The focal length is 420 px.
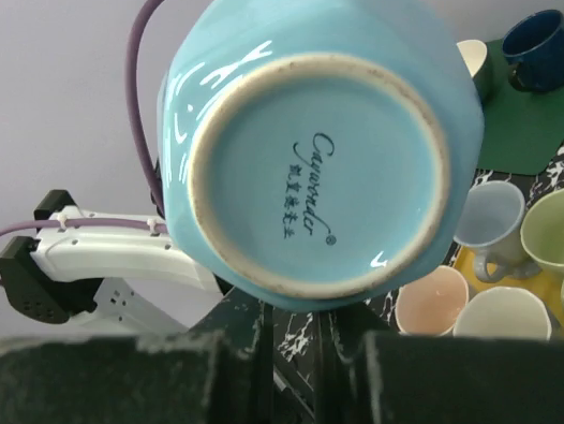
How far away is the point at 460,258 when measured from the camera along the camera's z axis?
1.801ft

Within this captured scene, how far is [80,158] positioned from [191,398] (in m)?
0.832

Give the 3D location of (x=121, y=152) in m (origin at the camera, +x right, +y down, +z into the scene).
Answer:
(-0.303, -0.112, 0.807)

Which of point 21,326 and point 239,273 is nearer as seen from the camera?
point 239,273

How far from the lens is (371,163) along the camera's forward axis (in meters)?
0.082

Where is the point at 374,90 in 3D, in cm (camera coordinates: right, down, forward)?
(1.7, -2.2, 7.7)

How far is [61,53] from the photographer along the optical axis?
2.427 ft

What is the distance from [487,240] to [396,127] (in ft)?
1.454

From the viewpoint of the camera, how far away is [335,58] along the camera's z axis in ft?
0.246

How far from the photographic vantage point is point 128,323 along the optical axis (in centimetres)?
50.6

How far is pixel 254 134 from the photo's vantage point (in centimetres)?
7.9

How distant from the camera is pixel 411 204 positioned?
0.277ft

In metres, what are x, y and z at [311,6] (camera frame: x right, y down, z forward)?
(0.006, -0.040, 0.081)

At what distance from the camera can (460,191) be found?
0.275ft

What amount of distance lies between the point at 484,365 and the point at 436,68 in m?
0.065

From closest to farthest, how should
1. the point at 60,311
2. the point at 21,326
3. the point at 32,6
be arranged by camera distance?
the point at 60,311 < the point at 32,6 < the point at 21,326

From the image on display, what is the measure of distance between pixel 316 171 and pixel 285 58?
2.2cm

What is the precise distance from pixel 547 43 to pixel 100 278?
648 millimetres

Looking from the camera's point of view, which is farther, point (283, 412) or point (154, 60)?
point (154, 60)

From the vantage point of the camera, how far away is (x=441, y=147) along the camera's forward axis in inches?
3.12

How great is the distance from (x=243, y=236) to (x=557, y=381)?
0.063 m

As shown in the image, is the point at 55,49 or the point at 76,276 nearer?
the point at 76,276

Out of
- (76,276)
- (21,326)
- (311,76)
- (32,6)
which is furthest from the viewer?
(21,326)
